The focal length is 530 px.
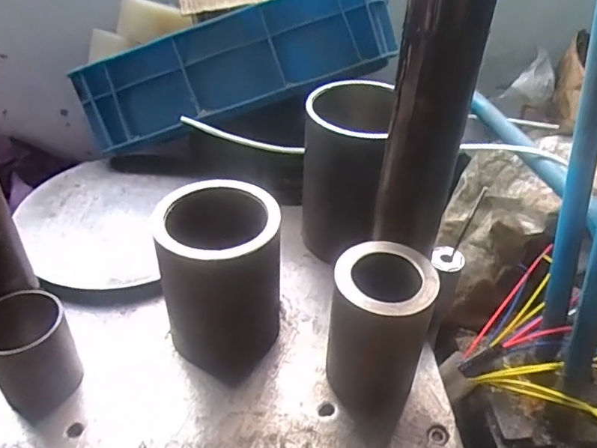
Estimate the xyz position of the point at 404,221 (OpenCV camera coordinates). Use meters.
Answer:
(0.101, -0.003, 0.499)

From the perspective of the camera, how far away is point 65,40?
3.362ft

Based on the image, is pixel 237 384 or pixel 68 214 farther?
pixel 68 214

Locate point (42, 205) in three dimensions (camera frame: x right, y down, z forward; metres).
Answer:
(-0.320, -0.023, 0.685)

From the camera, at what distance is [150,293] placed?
0.602 metres

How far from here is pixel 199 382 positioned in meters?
0.521

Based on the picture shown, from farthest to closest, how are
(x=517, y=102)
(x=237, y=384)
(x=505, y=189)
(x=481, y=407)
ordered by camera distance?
(x=517, y=102) → (x=505, y=189) → (x=481, y=407) → (x=237, y=384)

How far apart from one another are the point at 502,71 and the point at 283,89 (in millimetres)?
598

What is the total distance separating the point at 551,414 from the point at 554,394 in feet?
0.084

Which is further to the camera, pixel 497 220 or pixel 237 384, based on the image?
pixel 497 220

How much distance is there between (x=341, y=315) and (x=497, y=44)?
82.0 cm

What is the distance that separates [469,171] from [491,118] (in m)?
0.097

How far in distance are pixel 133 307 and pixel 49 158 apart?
1.945 ft

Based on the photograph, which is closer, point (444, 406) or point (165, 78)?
point (444, 406)

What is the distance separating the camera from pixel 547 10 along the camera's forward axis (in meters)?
0.980

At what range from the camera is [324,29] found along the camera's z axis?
0.686 metres

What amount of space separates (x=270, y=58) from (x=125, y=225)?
282mm

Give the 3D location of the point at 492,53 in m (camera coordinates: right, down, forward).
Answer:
(0.399, -0.351, 1.070)

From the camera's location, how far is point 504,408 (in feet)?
1.946

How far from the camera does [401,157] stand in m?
0.461

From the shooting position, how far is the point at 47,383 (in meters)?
0.492

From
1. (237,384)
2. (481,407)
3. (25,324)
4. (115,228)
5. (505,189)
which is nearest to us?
(25,324)

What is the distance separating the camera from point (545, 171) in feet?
2.034
